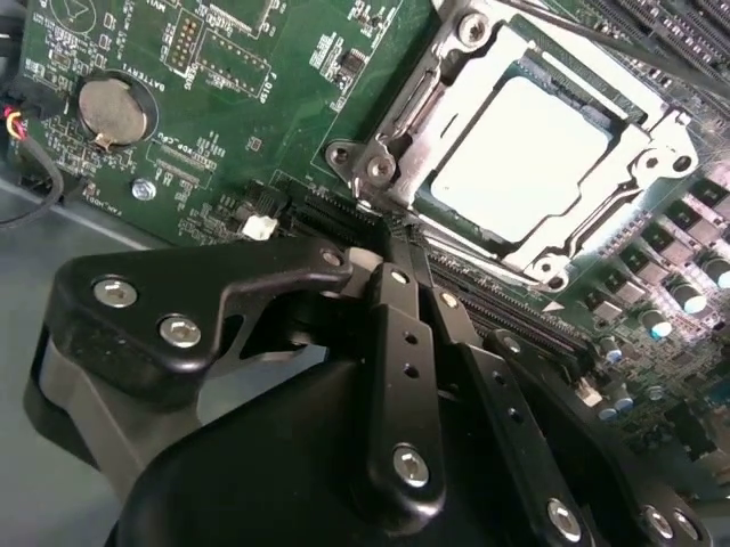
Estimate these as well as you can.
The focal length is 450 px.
Between the spot at pixel (647, 315) and the round coin battery at (105, 107), the one lying at greater depth is the spot at pixel (647, 315).
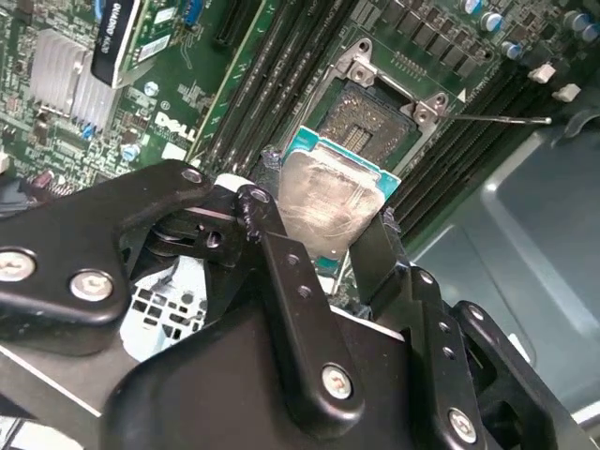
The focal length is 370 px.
Between the silver finned block at (61, 75) and the spot at pixel (416, 177), the one lying at greater depth is the spot at pixel (416, 177).
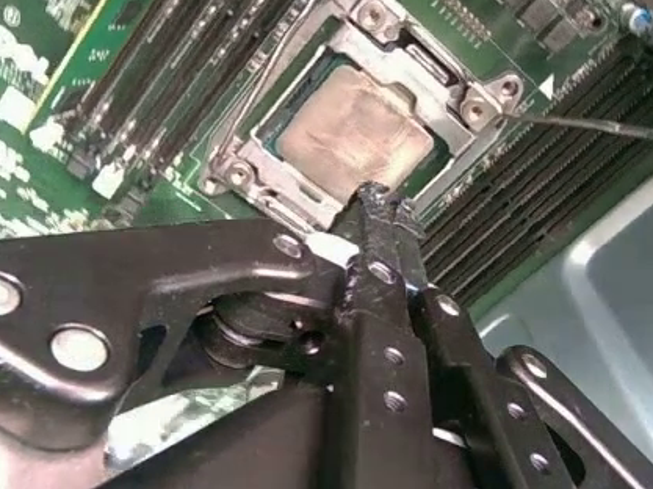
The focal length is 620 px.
Between the spot at pixel (515, 157) and the spot at pixel (412, 286), the one lying at greater depth is the spot at pixel (515, 157).
